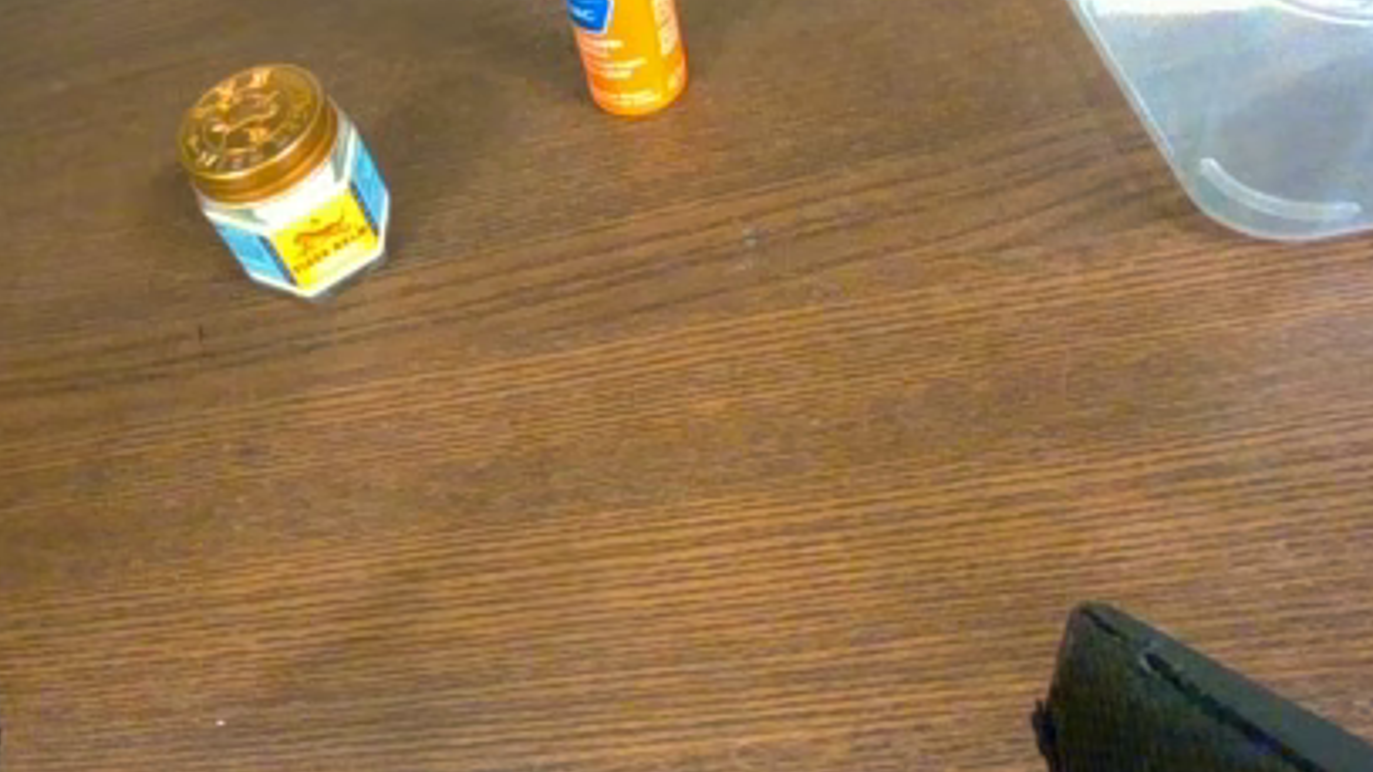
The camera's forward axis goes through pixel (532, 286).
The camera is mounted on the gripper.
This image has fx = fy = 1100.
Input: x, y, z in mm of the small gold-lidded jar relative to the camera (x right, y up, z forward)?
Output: (-60, 25, 263)
